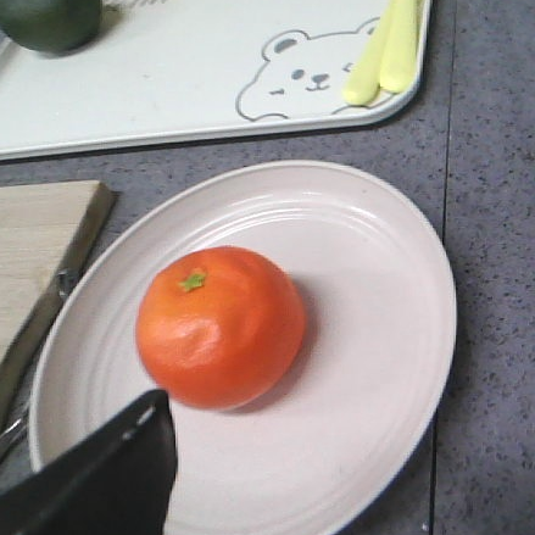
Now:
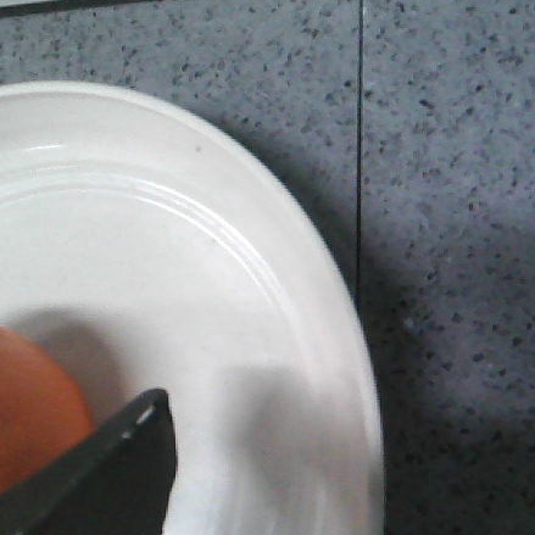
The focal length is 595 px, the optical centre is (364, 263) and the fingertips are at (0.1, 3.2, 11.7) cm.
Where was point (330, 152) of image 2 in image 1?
[429, 202]
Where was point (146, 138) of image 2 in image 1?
[335, 191]
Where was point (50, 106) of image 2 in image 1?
[283, 173]
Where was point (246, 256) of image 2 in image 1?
[385, 245]
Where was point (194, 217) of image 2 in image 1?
[356, 230]
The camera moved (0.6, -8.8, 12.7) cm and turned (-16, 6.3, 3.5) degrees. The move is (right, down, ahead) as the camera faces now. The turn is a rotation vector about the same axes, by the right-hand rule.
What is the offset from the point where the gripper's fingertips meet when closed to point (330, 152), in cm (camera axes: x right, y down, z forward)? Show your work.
Match in image 1: (429, 202)
Lens distortion: small
Without the rotation = (429, 202) rotated by (16, -6.3, -3.5) degrees = (356, 23)
Shift in y = 23 - 152 = -129 px
Pixels from centre = 23 - 263 = -240 px
Depth = (focal length * move down - pixels from centre * move ahead) / shift = (595 * (-8.8) - (-240) * 12.7) / (-129) = (-5236 - (-3048)) / (-129) = -2188 / (-129) = 17.0 cm
Right of the camera = (x - centre x) * depth / focal length = (330 - 364) * 17.0 / 595 = -1.0 cm
Down from the camera = (y - centre y) * depth / focal length = (152 - 263) * 17.0 / 595 = -3.2 cm
From the fingertips = (right, down, depth) - fingertips = (-1.0, -3.2, 17.0) - (0.1, 3.2, 11.7) = (-1.1, -6.4, 5.3) cm
Between the fingers? no
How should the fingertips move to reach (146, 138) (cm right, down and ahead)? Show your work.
Match in image 1: (335, 191)
Lens distortion: small
Without the rotation = (335, 191) rotated by (16, -6.3, -3.5) degrees = (253, 14)
Shift in y = 14 - 138 = -124 px
Pixels from centre = 14 - 263 = -249 px
Depth = (focal length * move down - pixels from centre * move ahead) / shift = (595 * (-8.8) - (-249) * 12.7) / (-124) = (-5236 - (-3162.3)) / (-124) = -2073.7 / (-124) = 16.7 cm
Right of the camera = (x - centre x) * depth / focal length = (146 - 364) * 16.7 / 595 = -6.1 cm
Down from the camera = (y - centre y) * depth / focal length = (138 - 263) * 16.7 / 595 = -3.5 cm
From the fingertips = (right, down, depth) - fingertips = (-6.1, -3.5, 16.7) - (0.1, 3.2, 11.7) = (-6.2, -6.7, 5.0) cm
Between the fingers? no
